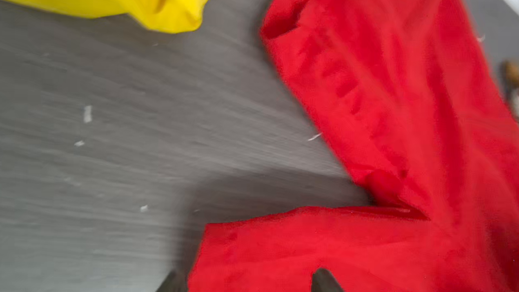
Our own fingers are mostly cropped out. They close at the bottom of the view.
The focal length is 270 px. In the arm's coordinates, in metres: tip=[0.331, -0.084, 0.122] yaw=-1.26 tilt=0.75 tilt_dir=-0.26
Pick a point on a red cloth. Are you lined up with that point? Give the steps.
Red cloth: at (434, 260)
Where the gripper would land, going straight down: (170, 232)
Error right in the picture ≈ 0.266 m
Error up in the picture ≈ -0.048 m
Picture right, in the arm's axes = (cos(yaw), sin(yaw)) = (cos(-1.26), sin(-1.26)) = (0.306, -0.952)
Picture up, in the arm's axes = (-sin(yaw), cos(yaw)) = (0.952, 0.306)
Move = error right × picture right + error up × picture up = 0.266 × (0.306, -0.952) + (-0.048) × (0.952, 0.306) = (0.036, -0.268) m
New position = tip + move = (0.331, -0.084) + (0.036, -0.268) = (0.367, -0.352) m
Length of the move = √(0.036² + (-0.268)²) = 0.270 m
Lined up (within 0.02 m)? 0.270 ≥ 0.02, so no
